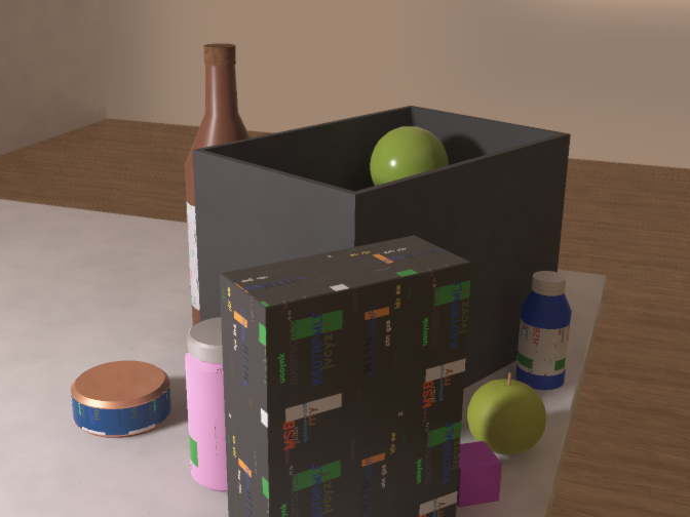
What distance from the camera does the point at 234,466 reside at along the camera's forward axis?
2.055 ft

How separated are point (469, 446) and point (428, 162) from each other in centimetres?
30.7

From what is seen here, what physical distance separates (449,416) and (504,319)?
271mm

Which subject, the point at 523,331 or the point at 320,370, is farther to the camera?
the point at 523,331

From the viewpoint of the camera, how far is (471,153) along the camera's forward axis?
3.229 feet

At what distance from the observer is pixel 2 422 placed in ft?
2.655

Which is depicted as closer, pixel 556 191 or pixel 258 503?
pixel 258 503

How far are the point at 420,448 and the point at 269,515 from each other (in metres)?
0.117

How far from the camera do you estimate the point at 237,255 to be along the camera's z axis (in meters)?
0.822

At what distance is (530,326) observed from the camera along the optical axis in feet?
2.843

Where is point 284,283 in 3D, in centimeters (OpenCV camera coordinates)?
(-3.7, 1.5, 57.5)

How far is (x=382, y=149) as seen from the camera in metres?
0.924

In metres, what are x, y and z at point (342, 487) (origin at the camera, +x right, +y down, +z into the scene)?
(-0.002, 0.151, 0.615)

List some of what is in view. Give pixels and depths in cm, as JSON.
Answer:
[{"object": "cube", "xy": [477, 475], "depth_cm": 69.9}, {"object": "bottle", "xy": [544, 332], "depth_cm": 86.1}, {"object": "can", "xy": [120, 399], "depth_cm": 77.9}]

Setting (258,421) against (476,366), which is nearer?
(258,421)

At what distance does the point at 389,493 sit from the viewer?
0.640 m

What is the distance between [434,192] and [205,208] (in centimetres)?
21.0

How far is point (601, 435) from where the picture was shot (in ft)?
8.022
